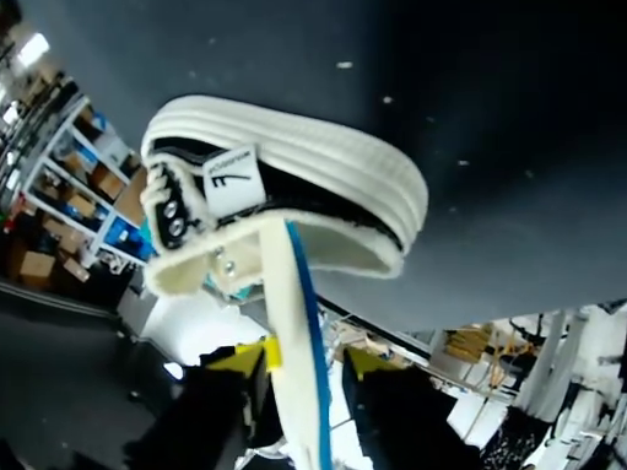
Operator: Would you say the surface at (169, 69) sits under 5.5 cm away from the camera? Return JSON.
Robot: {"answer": false}
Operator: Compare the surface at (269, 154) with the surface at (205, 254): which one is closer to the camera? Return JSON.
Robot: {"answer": "surface at (269, 154)"}
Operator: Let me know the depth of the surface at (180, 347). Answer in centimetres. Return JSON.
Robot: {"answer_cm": 332.8}
